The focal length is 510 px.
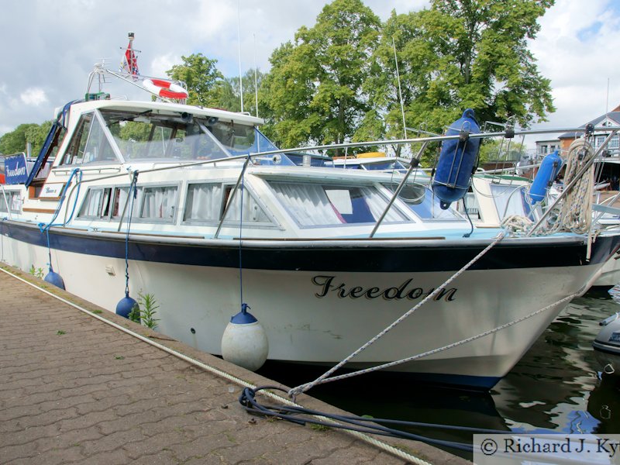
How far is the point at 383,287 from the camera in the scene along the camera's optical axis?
14.8 ft

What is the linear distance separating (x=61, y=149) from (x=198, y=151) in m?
2.53

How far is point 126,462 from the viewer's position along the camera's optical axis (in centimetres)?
268

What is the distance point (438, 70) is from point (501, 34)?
270cm

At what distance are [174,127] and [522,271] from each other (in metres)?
5.14

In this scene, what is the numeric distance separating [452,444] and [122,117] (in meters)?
6.35

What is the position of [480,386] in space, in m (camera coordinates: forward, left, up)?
(5.18, -1.71, -1.54)

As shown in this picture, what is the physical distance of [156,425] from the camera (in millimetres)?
3080

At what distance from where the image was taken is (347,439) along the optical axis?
2974mm

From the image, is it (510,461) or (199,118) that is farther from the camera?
(199,118)

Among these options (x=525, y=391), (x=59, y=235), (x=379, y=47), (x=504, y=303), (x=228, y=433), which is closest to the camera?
(x=228, y=433)

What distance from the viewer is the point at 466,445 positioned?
2.81m

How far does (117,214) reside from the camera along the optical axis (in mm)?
6623

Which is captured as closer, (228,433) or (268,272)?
(228,433)

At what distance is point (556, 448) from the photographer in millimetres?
3896

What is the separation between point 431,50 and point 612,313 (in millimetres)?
14791

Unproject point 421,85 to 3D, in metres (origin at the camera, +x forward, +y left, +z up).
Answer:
(22.04, -4.75, 6.28)

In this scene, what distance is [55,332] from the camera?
5029 millimetres

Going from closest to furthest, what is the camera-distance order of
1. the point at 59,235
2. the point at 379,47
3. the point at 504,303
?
the point at 504,303 → the point at 59,235 → the point at 379,47

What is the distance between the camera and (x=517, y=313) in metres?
4.63

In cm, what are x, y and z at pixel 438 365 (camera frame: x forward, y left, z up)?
(506, -126, -130)

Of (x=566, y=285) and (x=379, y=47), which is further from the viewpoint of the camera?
(x=379, y=47)

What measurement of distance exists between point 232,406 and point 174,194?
3.12 m
